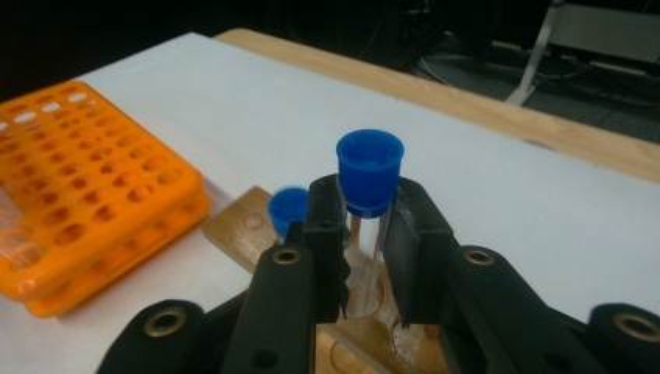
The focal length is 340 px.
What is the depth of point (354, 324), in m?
0.112
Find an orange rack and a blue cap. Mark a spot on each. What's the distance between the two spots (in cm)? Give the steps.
Orange rack: at (106, 194), depth ≈ 22.9 cm
Blue cap: at (369, 148), depth ≈ 6.9 cm
Offset in the image plane ≈ 16.1 cm
Depth offset = 22.9 − 6.9 = 16.0 cm
Straight-line distance = √(offset in the image plane² + depth offset²) = √(16.1² + 16.0²) = 22.7 cm
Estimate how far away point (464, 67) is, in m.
1.798
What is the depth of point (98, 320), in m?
0.215
